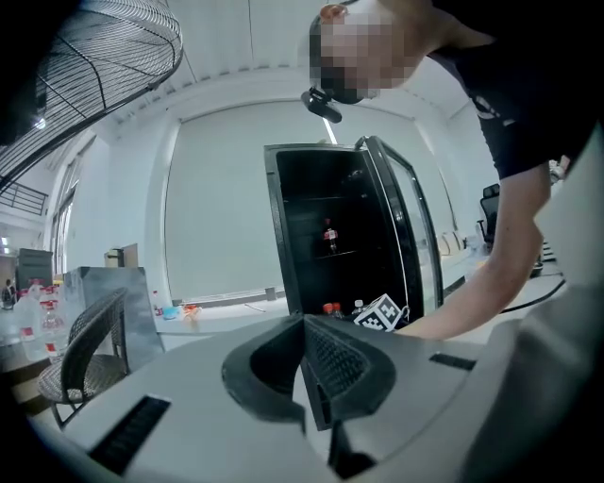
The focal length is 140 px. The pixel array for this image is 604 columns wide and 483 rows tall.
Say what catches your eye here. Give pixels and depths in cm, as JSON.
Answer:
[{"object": "fridge", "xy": [284, 237], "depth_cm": 36.6}]

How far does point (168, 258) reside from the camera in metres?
1.038

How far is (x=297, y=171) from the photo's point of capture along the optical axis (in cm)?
50.3

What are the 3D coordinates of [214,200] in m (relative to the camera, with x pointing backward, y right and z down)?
(-1.157, -0.780, -0.374)

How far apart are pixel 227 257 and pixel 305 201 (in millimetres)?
901

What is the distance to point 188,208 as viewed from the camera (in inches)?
44.15

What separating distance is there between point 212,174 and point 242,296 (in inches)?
47.16

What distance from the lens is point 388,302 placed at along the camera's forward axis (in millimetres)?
274

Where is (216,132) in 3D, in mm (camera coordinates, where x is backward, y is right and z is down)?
(-1271, -972, -1269)

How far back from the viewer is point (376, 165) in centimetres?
43.6

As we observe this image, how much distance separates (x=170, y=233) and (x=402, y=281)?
1.716 meters

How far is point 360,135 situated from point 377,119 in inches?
24.48

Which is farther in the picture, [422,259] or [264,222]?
[264,222]

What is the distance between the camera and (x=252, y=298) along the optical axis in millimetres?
1147

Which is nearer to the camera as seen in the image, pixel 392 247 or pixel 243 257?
pixel 392 247

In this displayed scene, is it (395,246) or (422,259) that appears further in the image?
(422,259)

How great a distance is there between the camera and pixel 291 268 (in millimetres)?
355

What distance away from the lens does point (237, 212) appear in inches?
45.73
